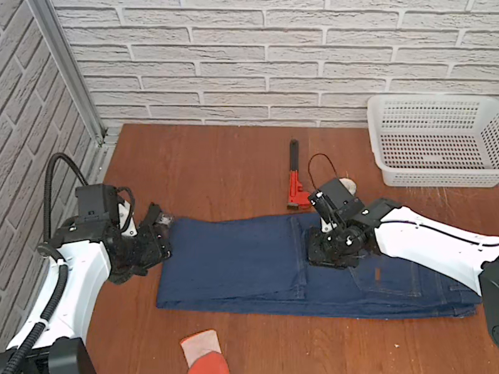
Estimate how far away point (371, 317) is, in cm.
91.3
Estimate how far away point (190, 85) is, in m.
1.17
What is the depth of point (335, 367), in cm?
85.2
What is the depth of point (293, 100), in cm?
120.7
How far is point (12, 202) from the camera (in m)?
0.89
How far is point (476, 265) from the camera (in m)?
0.54
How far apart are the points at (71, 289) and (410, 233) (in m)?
0.43
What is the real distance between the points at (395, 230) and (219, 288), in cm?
44.5
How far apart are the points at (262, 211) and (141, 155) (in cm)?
37.4
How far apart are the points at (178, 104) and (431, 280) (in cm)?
77.2
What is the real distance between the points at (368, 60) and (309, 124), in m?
0.25
